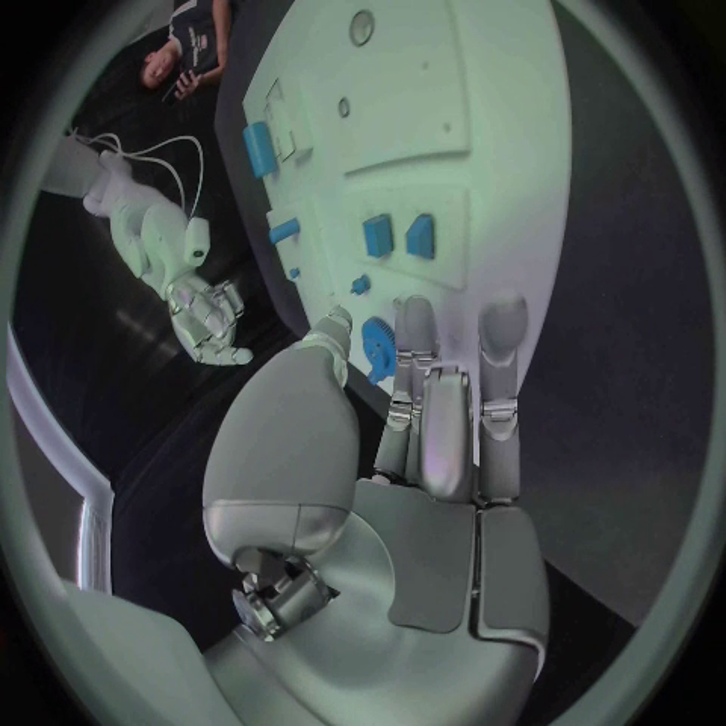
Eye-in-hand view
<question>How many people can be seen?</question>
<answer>One person</answer>
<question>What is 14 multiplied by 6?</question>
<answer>14 multiplied by 6 is 84.</answer>
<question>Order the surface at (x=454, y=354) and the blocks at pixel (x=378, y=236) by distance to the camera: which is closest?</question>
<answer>The blocks at pixel (x=378, y=236).</answer>
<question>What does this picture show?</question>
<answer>It shows a fisheye view of a metallic robot hand over a pale surface with blue pieces on it, with another robot arm and a person nearby.</answer>
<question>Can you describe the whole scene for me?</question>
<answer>A grey robotic hand reaches toward a pale table or board that holds several blue parts. Another robotic hand and arm, light in colour with white cables, is off to the left. A person in a dark shirt is in the background near the top left, holding a dark object.</answer>
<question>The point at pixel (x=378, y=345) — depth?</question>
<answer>Approximately 8.8 inches.</answer>
